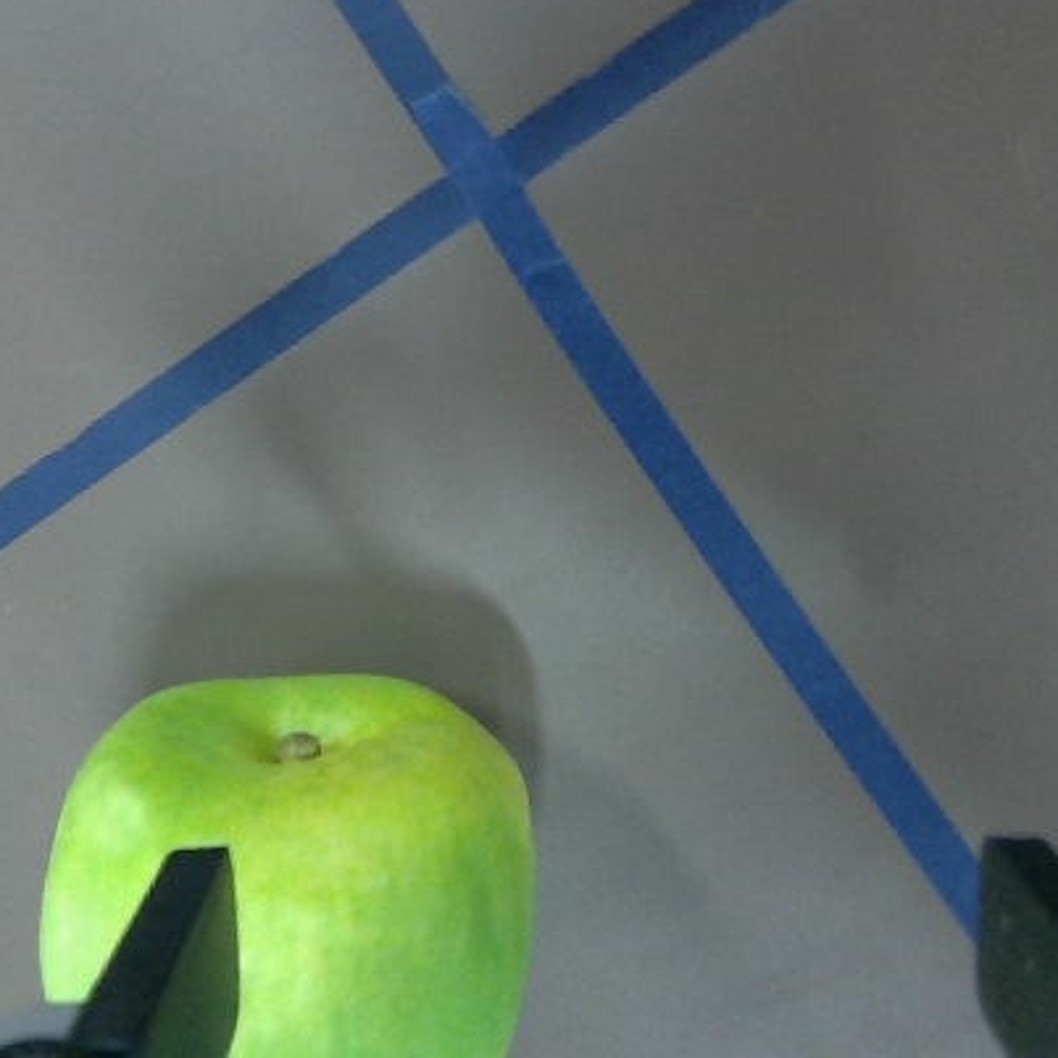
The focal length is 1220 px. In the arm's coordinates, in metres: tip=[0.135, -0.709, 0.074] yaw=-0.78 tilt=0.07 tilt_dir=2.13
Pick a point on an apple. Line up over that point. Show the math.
Apple: at (367, 806)
Where the gripper would land: (600, 690)
Gap right in the picture ~ -0.035 m
Gap up in the picture ~ 0.001 m
Picture right, in the arm's axes = (cos(yaw), sin(yaw)) = (cos(-0.78), sin(-0.78)) = (0.711, -0.703)
Picture up, in the arm's axes = (-sin(yaw), cos(yaw)) = (0.703, 0.711)
Move = gap right * picture right + gap up * picture up = -0.035 * (0.711, -0.703) + 0.001 * (0.703, 0.711) = (-0.024, 0.025) m
New position = tip + move = (0.135, -0.709) + (-0.024, 0.025) = (0.111, -0.684) m
Length of the move = sqrt((-0.024)**2 + 0.025**2) = 0.035 m
Lined up before the move (within 0.02 m)? 0.035 >= 0.02, so no
